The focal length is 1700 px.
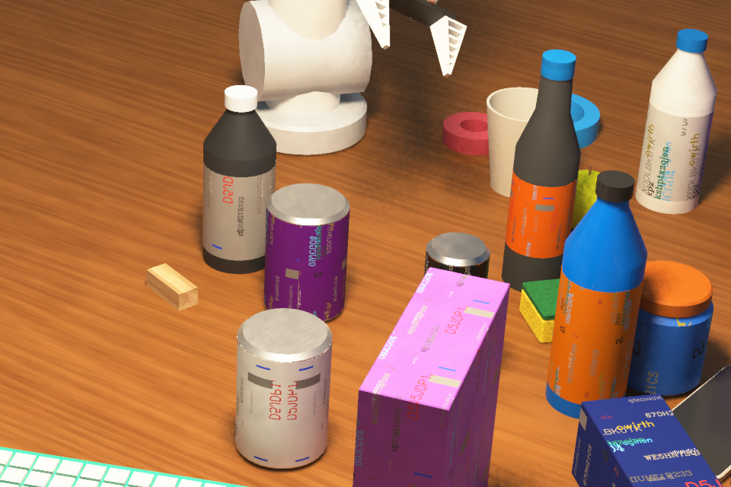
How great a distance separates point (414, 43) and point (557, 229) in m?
0.595

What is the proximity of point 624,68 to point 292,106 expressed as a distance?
1.549ft

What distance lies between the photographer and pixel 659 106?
1.705 m

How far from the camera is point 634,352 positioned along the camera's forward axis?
4.740 ft

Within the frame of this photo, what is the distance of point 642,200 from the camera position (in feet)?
5.780

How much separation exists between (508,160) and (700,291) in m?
0.358

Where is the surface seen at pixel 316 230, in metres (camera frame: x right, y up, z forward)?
(-0.043, 0.011, 1.478)

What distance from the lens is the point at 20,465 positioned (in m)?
1.305

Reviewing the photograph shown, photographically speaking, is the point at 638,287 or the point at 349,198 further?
the point at 349,198

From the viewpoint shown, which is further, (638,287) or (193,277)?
(193,277)

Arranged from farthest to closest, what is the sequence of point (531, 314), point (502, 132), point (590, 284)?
point (502, 132), point (531, 314), point (590, 284)

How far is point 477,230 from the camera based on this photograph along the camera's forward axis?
66.85 inches

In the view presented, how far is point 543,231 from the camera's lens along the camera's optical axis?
1.563m

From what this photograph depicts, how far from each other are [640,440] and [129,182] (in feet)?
2.236

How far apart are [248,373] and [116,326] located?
244 millimetres

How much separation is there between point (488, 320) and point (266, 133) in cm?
44.5

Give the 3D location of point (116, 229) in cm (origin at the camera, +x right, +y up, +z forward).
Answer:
(-24.4, 1.4, 166.2)

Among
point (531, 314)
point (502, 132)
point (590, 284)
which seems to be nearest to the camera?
point (590, 284)

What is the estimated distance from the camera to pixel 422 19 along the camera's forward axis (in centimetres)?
154.0

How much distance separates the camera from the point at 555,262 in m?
1.585

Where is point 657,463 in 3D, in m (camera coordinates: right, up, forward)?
(0.217, -0.164, 1.260)

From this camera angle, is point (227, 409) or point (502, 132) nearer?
point (227, 409)

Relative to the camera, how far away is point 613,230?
1.350 m
